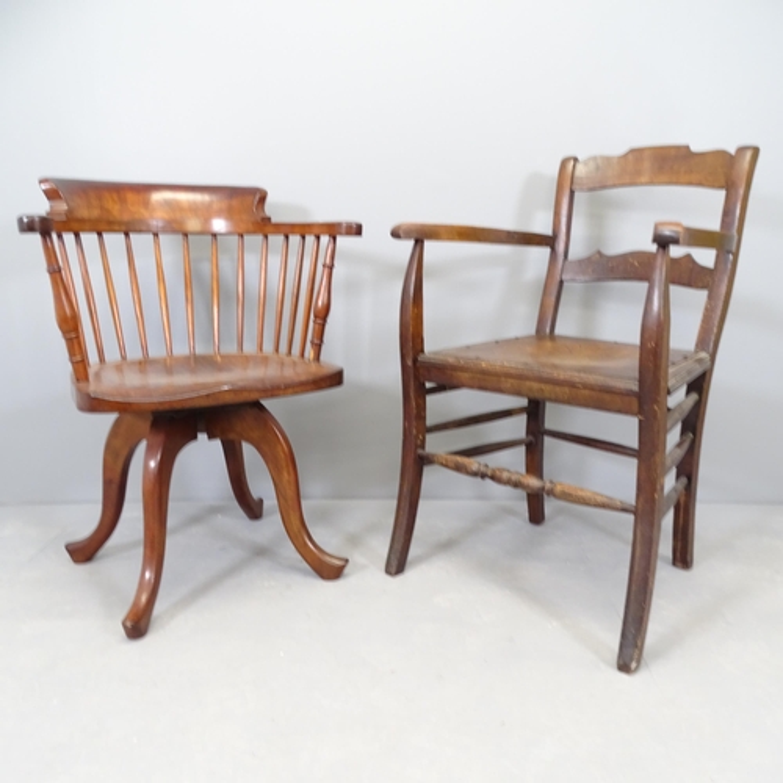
The vector from the chair foot at [157, 512] to the point at [617, 69] has a length of 1.29 m.
The real-world distance between the mahogany chair at [589, 364] and the point at [292, 199] is approximately 0.79 m.
The distance between the lens and the point at [617, 69] is 1.88 m.
Behind the chair foot at [157, 512], at a greater camera distance, sits the point at [292, 199], by 0.39 m.
